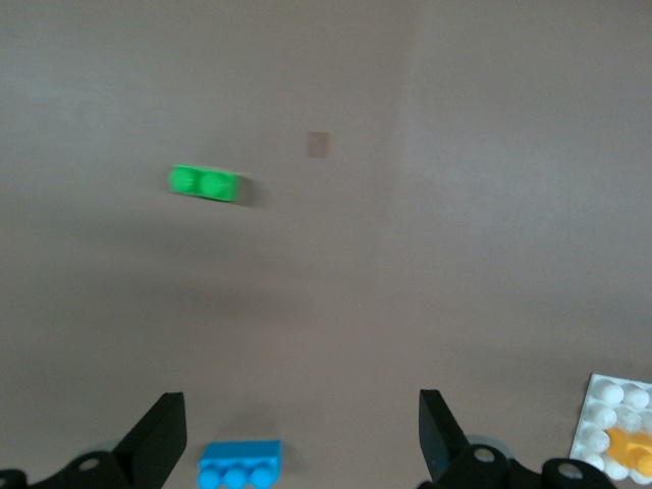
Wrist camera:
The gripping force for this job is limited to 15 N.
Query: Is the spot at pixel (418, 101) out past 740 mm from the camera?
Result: No
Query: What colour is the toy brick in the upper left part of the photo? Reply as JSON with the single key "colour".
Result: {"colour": "green"}
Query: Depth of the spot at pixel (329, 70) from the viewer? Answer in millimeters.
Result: Close to 454 mm.
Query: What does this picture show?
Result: Two black gripper fingers reach in from the bottom of the view over a plain surface with a green toy brick, a blue toy brick and a white studded piece that has a yellow-orange piece on it.
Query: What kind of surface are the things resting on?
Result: They are on a plain, smooth greyish-beige surface.
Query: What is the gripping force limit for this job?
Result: The gripping force limit is 15 N.
